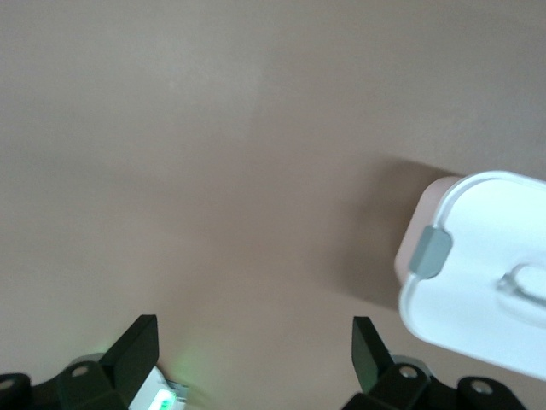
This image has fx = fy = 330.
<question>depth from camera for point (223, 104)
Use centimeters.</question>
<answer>54.1cm.</answer>
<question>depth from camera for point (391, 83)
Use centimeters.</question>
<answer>51.1cm.</answer>
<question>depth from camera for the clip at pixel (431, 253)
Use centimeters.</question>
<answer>40.4cm.</answer>
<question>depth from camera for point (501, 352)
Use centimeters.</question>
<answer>43.4cm.</answer>
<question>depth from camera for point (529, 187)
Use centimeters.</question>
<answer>38.2cm.</answer>
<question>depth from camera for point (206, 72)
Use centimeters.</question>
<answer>53.1cm.</answer>
